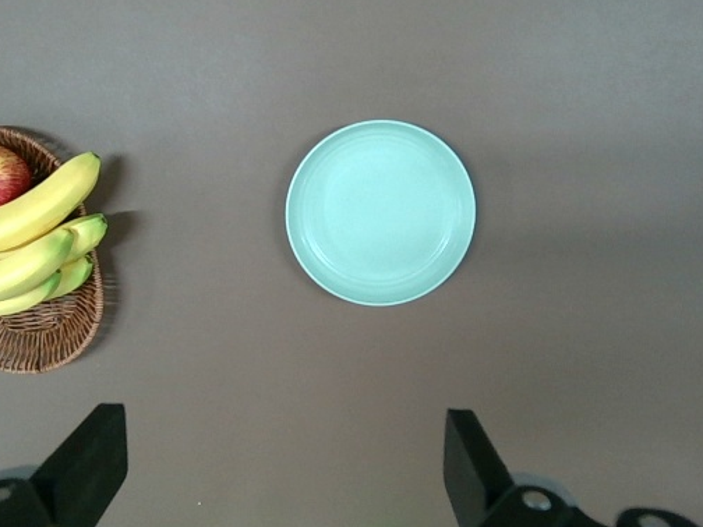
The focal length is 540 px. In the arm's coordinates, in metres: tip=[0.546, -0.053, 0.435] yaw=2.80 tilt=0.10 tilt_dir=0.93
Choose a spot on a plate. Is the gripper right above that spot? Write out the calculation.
Plate: at (380, 201)
Where the gripper would land: (322, 220)
Gap right in the image ≈ 0.062 m
Gap up in the image ≈ 0.020 m
Image right, in the arm's axes = (cos(yaw), sin(yaw)) = (cos(2.80), sin(2.80)) = (-0.942, 0.335)
Image up, in the arm's axes = (-sin(yaw), cos(yaw)) = (-0.335, -0.942)
Move = gap right × image right + gap up × image up = 0.062 × (-0.942, 0.335) + 0.020 × (-0.335, -0.942) = (-0.065, 0.002) m
New position = tip + move = (0.546, -0.053) + (-0.065, 0.002) = (0.481, -0.051) m
Length of the move = √((-0.065)² + 0.002²) = 0.065 m
Lined up (within 0.02 m)? 0.065 ≥ 0.02, so no
